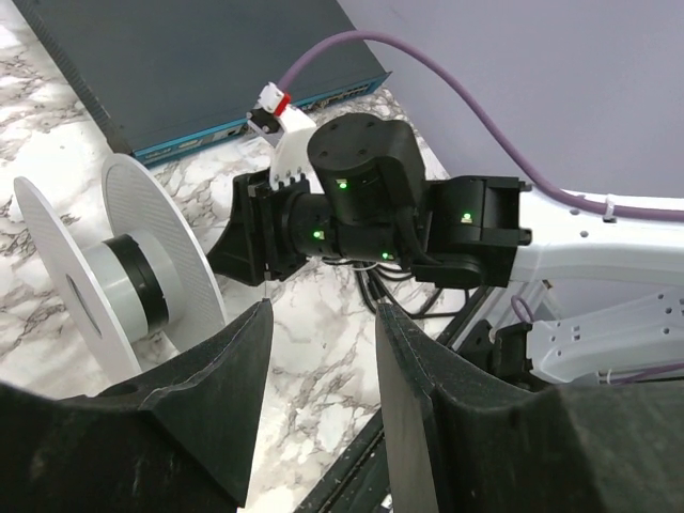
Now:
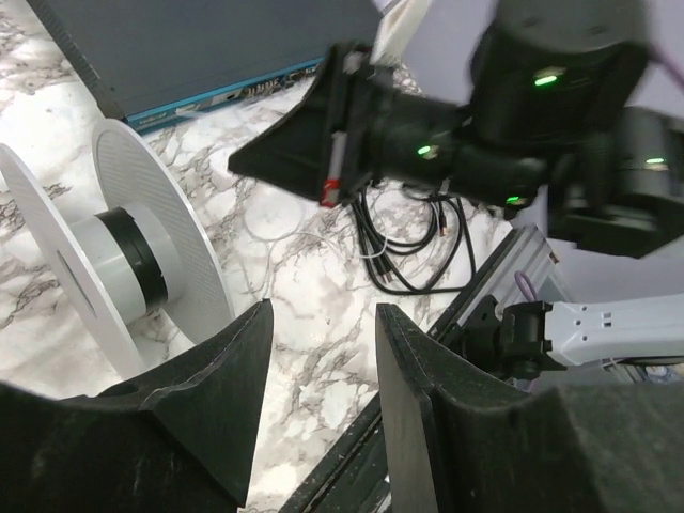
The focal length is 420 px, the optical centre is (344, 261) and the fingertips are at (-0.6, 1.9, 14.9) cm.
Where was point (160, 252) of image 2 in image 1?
[163, 276]
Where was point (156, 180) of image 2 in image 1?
[160, 208]
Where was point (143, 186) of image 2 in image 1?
[148, 214]
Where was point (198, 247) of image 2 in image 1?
[198, 270]
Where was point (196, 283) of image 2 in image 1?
[195, 305]
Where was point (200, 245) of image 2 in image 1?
[200, 268]
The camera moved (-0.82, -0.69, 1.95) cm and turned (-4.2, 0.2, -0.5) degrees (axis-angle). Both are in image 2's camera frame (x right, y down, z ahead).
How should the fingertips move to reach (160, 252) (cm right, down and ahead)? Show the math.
In image 1: (163, 276)
Lens distortion: small
Without the rotation = (163, 276) rotated by (4.2, -0.2, 0.5) degrees = (161, 244)
Parallax in y = 244 − 252 = -8 px, too small to triangulate
Estimated depth ≈ 29.2 cm
Right of the camera = (x − centre x) × depth / focal length = (160 − 344) × 29.2 / 420 = -12.8 cm
Down from the camera = (y − centre y) × depth / focal length = (252 − 261) × 29.2 / 420 = -0.6 cm
From the fingertips = (right, down, depth) − fingertips = (-12.8, -0.6, 29.2) − (-0.6, 1.9, 14.9) = (-12.2, -2.5, 14.3) cm
Between the fingers? no
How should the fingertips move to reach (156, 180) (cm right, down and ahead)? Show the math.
In image 1: (160, 208)
Lens distortion: small
Without the rotation = (160, 208) rotated by (4.2, -0.2, 0.5) degrees = (157, 175)
Parallax in y = 175 − 180 = -5 px, too small to triangulate
Estimated depth ≈ 26.5 cm
Right of the camera ≈ -12.0 cm
Down from the camera ≈ -5.2 cm
From the fingertips = (right, down, depth) − fingertips = (-12.0, -5.2, 26.5) − (-0.6, 1.9, 14.9) = (-11.4, -7.1, 11.6) cm
Between the fingers? no
